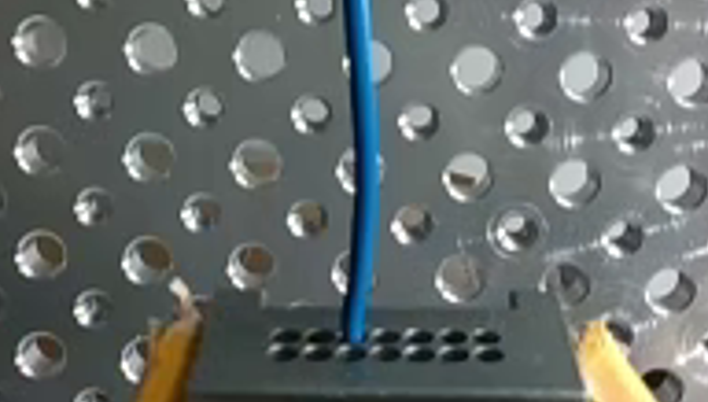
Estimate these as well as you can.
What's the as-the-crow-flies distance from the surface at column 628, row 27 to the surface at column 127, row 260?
103 mm
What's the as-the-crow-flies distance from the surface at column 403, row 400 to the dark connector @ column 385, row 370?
5 mm
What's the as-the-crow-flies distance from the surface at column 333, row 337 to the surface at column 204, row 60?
95 mm
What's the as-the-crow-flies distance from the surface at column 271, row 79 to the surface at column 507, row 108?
44 mm
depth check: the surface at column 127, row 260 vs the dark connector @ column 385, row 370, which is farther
The surface at column 127, row 260
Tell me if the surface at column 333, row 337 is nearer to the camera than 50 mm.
Nope
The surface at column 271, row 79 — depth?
205 mm
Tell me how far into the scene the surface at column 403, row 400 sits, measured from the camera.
112 mm
